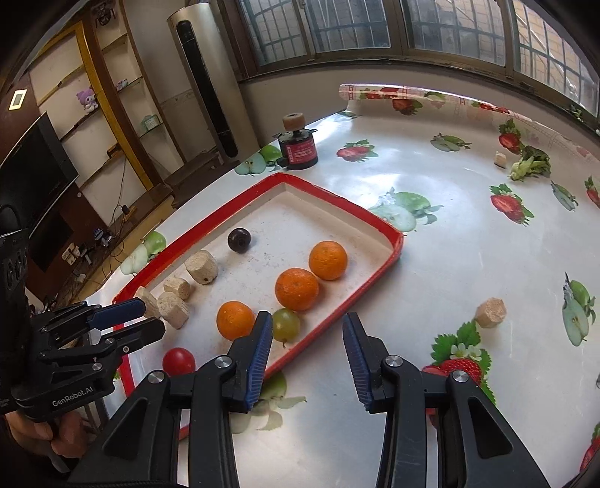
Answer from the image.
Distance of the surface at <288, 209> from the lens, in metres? The camera is 0.293 metres from the surface at <288, 209>.
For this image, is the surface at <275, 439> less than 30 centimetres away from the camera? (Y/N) Y
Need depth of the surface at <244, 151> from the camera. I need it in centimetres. Approximately 183.1 centimetres.
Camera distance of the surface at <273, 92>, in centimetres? Looks like 147.2 centimetres.
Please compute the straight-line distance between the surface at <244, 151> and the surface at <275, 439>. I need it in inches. About 81.8 inches, straight-line.
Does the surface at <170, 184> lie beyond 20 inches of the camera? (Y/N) Y
